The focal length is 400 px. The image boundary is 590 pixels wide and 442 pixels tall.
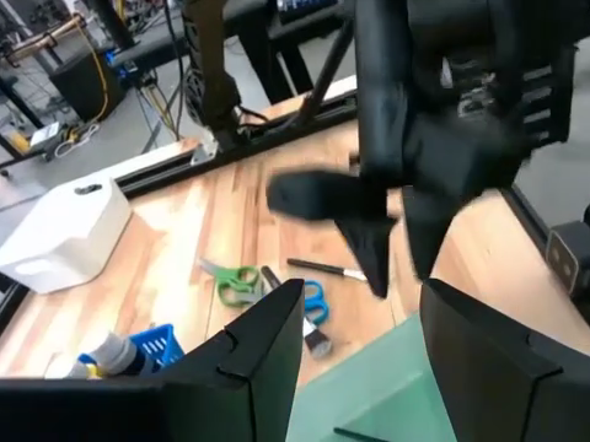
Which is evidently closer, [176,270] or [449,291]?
[449,291]

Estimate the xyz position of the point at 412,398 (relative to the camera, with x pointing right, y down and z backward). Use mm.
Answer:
(96, 145, -316)

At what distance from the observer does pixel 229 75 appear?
0.63m

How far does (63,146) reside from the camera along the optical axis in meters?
4.34

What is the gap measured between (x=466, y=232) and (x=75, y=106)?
473.6 centimetres

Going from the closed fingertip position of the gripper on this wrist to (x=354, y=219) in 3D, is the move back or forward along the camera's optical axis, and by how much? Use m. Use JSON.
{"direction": "forward", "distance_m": 0.127}

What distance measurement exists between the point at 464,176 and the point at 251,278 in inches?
13.18

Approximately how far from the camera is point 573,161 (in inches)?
56.92

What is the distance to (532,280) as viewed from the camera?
0.34m

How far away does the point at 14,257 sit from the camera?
61.0 centimetres

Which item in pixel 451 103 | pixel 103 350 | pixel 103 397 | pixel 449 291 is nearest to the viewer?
pixel 103 397

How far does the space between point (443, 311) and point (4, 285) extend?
81.5 centimetres

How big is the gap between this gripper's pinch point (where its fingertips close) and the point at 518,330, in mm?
44

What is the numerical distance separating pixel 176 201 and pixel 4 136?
14.983 ft

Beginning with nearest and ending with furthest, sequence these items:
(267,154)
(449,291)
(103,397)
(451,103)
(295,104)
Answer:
(103,397), (449,291), (451,103), (267,154), (295,104)

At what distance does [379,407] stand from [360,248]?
14.9 cm

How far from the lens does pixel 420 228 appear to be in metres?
0.30

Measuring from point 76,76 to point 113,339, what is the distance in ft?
15.22

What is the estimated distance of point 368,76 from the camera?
0.24 meters

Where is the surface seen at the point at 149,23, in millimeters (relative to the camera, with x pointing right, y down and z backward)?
(-426, -581, -1208)

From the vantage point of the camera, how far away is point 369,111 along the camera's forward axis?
24.5cm

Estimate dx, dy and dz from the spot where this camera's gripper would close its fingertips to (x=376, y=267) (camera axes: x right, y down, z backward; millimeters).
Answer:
(36, 11, -157)

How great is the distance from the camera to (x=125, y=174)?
842 mm

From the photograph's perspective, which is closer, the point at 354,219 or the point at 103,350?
the point at 354,219

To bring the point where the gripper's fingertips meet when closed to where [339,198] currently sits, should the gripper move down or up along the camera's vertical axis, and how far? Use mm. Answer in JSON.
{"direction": "up", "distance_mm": 33}

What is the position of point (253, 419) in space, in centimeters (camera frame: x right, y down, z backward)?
(-0.6, 3.0, -6.1)

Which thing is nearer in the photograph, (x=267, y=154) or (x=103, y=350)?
(x=103, y=350)
